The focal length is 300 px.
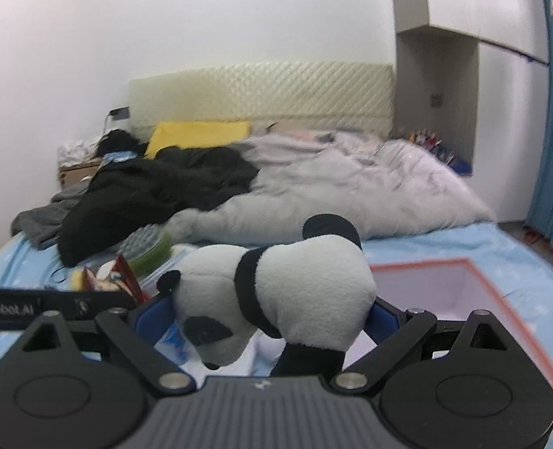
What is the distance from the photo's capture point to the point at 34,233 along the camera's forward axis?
2.655 feet

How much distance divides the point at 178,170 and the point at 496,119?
1.893 meters

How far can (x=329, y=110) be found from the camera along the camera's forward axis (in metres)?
1.887

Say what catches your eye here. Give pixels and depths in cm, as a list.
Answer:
- panda plush (283, 291): 10.8 cm

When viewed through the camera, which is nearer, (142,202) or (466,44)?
(142,202)

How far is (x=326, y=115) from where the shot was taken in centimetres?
190.2

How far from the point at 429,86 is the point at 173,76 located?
5.964 feet

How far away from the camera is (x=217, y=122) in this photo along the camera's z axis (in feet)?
6.243

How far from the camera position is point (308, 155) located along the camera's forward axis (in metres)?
1.193

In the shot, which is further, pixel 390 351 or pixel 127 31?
pixel 127 31

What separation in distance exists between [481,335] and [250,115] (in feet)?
6.587

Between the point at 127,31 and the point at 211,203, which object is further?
the point at 127,31

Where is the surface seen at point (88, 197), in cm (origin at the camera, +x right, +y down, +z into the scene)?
(-52.6, -7.6, 72.5)

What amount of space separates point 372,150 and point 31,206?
2.000 m

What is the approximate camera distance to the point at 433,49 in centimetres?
166.9

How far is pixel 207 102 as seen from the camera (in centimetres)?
188.0

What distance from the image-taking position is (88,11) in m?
1.552

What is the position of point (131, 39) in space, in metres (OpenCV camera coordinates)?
(-1.051, -1.359, 1.715)
